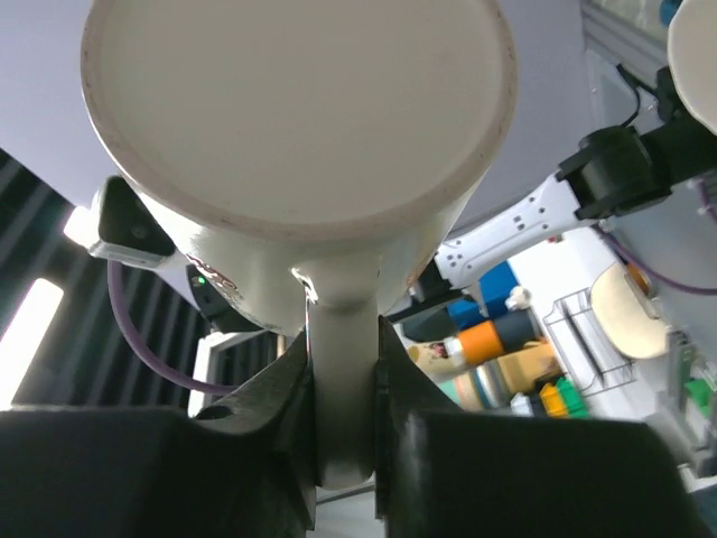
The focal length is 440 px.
The spot at pixel (309, 295) sits 10.5 centimetres from the camera.
Comparing the spot at pixel (531, 457) and the spot at pixel (676, 80), the smaller distance from the camera belongs to the spot at pixel (531, 457).
The spot at pixel (503, 299) lies at roughly 275.1 centimetres from the camera.
